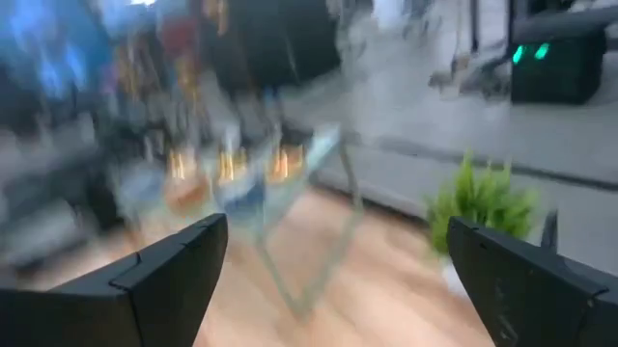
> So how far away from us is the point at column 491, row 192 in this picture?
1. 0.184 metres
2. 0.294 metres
2
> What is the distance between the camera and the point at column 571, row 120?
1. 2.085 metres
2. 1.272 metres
1
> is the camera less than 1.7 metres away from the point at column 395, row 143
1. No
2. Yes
1
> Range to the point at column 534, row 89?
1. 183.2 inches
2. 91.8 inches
2
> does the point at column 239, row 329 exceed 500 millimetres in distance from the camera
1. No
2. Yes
1
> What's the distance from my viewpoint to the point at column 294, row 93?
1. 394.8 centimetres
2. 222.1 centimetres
1
